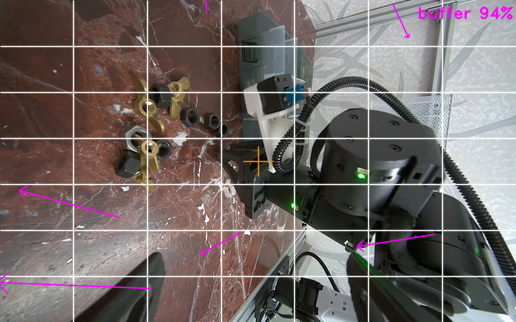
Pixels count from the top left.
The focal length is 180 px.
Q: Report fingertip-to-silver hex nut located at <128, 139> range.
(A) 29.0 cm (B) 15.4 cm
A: (B) 15.4 cm
